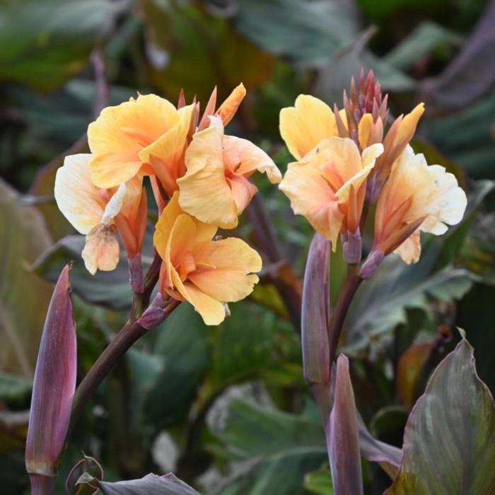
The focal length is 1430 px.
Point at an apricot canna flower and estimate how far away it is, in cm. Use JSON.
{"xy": [203, 263], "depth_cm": 120.5}
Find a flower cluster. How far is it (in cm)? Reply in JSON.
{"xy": [178, 192], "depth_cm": 118.0}
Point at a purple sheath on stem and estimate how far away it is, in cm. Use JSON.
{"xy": [53, 389], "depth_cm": 119.9}
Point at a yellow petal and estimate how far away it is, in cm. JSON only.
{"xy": [208, 179], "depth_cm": 116.2}
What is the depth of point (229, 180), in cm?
119.0
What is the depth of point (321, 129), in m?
1.289
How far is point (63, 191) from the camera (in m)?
1.218
